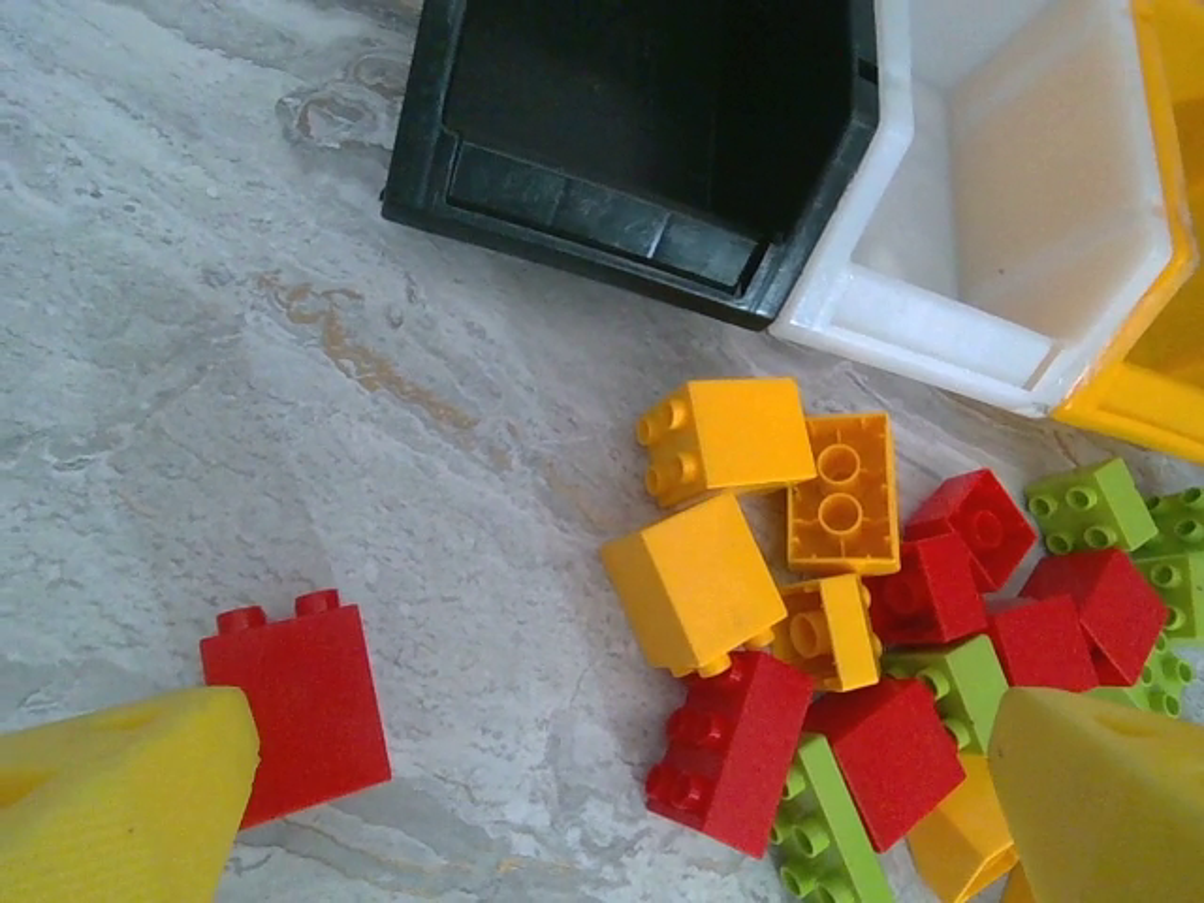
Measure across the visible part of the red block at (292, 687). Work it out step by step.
Physical size ≈ 3.8 cm
Edges: (276, 622), (320, 801)
Size in the image = √((320 - 276)² + (801 - 622)²) = 184 px
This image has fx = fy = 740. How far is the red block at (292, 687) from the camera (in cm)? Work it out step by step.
Depth = focal length · physical size / size in the image = 740 · 3.8 / 184 = 15.3 cm
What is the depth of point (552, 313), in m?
0.24
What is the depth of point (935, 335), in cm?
24.5
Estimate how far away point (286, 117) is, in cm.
21.8
